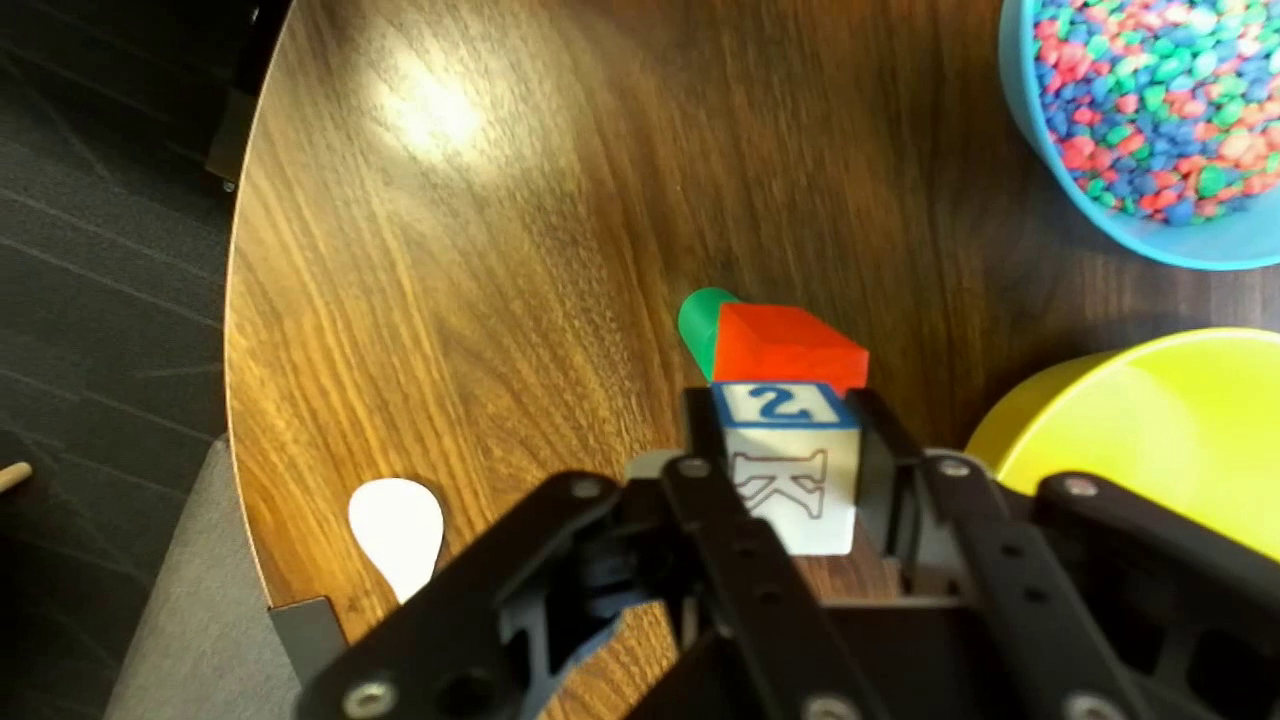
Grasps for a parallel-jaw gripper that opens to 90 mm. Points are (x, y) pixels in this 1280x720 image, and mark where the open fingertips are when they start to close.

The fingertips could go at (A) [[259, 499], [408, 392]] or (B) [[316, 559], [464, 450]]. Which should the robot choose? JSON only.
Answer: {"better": "B", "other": "misses"}

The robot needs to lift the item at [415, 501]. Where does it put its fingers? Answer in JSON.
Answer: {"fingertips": [[327, 491], [468, 544]]}

